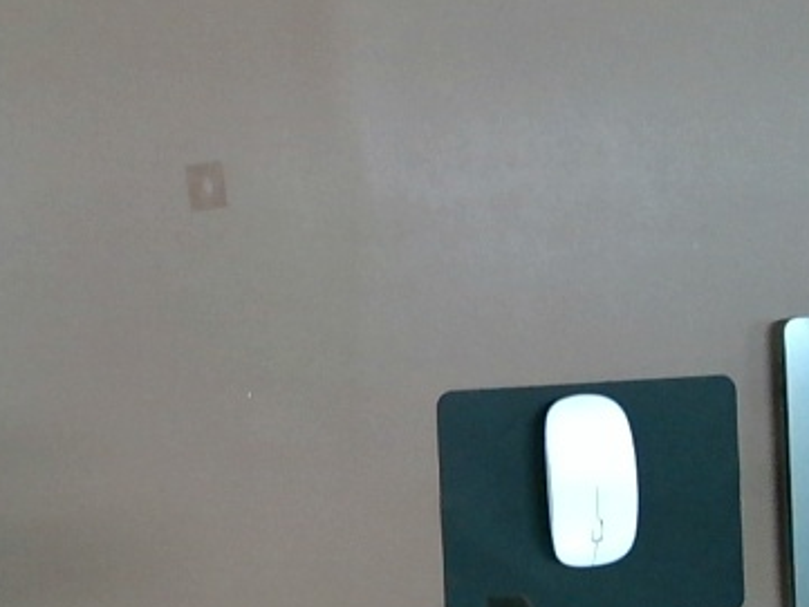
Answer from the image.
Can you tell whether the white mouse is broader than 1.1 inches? yes
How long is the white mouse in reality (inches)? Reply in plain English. It measures roughly 4.4 inches.
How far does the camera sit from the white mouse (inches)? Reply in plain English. The depth is 22.1 inches.
